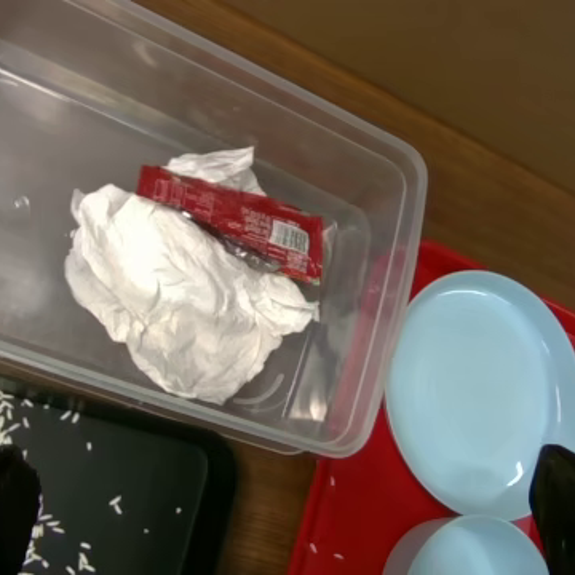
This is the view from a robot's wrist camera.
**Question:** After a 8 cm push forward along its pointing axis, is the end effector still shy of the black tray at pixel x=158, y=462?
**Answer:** Yep.

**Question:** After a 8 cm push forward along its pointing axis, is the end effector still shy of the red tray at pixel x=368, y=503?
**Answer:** Yep.

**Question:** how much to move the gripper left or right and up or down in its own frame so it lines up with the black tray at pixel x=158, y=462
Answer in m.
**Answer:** left: 0.077 / down: 0.161

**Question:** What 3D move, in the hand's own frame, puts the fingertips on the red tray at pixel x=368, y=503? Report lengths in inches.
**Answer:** right: 2.2 / down: 8.5 / forward: 7.2

